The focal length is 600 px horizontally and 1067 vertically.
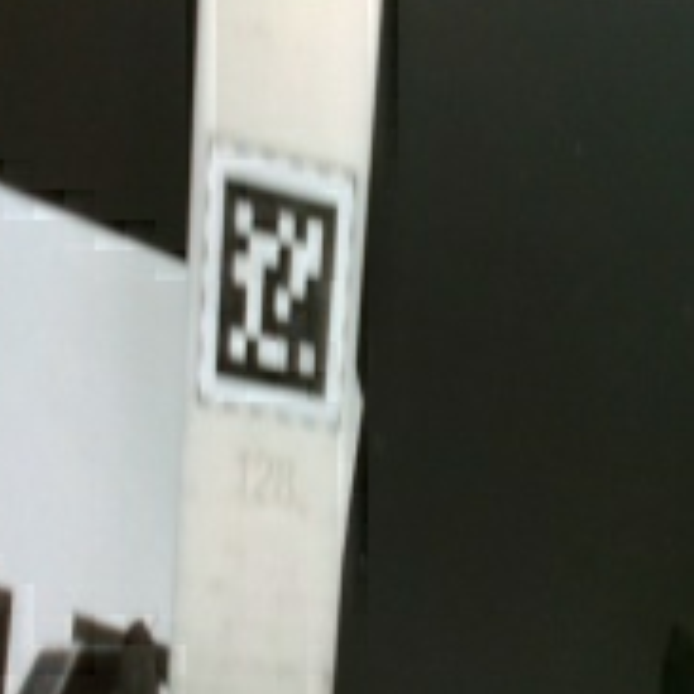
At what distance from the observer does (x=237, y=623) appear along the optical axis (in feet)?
0.37

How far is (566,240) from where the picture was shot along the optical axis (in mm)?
140

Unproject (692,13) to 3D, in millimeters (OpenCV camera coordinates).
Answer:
(79, -43, 136)

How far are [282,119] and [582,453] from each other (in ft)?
0.28

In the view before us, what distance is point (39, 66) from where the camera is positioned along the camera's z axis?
0.13 metres

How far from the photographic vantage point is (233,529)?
11.2 centimetres

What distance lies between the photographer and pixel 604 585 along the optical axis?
0.483ft

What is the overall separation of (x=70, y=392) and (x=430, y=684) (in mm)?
94

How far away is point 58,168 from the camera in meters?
0.14

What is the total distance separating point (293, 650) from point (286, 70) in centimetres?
6.0

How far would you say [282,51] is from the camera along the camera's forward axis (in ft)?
0.34

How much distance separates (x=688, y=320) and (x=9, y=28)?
15.9cm

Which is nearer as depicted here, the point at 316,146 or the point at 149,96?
the point at 316,146

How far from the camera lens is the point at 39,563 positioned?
14.4 cm

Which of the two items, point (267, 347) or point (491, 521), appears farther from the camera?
point (491, 521)

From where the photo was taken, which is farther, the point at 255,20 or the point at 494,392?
the point at 494,392

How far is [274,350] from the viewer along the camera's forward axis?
11.0cm

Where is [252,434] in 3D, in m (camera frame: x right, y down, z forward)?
(-0.017, 0.009, 0.111)

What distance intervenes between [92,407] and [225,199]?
5.5 centimetres

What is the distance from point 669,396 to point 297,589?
0.311ft

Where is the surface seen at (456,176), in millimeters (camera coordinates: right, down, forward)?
(25, -22, 138)
